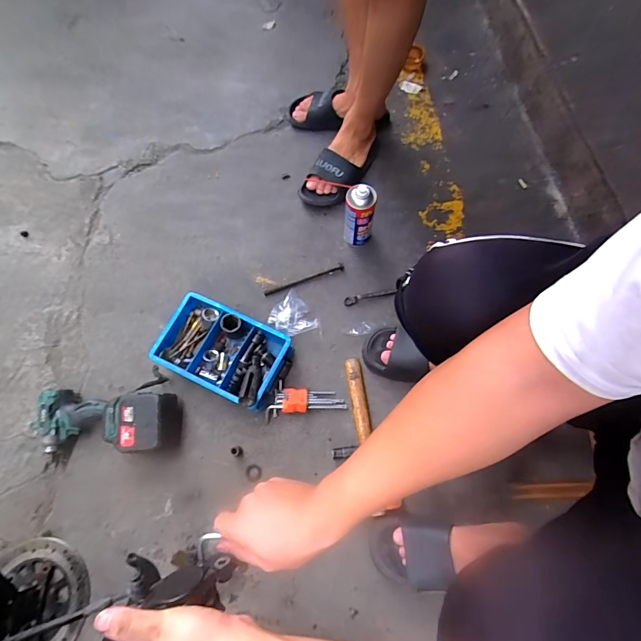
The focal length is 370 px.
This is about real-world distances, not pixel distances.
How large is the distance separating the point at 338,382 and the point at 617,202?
2.207 ft

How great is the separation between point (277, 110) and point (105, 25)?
0.610 meters

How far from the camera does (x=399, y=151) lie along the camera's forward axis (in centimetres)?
96.1

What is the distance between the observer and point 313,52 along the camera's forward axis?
3.663 ft

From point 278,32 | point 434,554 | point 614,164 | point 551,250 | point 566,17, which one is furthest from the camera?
point 278,32

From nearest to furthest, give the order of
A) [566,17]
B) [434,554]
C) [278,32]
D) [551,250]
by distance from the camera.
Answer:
[551,250], [434,554], [566,17], [278,32]

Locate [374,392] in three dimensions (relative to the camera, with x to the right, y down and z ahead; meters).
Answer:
(0.115, 0.153, 0.784)

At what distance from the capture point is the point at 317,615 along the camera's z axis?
0.675 meters

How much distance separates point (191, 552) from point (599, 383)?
0.424 m

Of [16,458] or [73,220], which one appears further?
[73,220]

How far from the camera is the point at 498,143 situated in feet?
3.093

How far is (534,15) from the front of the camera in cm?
87.3

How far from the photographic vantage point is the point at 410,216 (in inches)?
36.10

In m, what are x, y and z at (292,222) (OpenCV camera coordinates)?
(-0.070, -0.248, 0.941)

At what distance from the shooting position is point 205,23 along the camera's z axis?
1187mm

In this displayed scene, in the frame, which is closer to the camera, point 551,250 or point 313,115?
point 551,250

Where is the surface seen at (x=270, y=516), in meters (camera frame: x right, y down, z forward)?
(-0.049, 0.192, 0.364)

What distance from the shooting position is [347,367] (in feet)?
2.652

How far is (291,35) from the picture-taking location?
1.101m

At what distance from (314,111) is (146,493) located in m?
0.979

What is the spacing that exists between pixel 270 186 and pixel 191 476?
710 millimetres

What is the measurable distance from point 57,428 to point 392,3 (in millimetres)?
978

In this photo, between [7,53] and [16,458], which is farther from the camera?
[7,53]
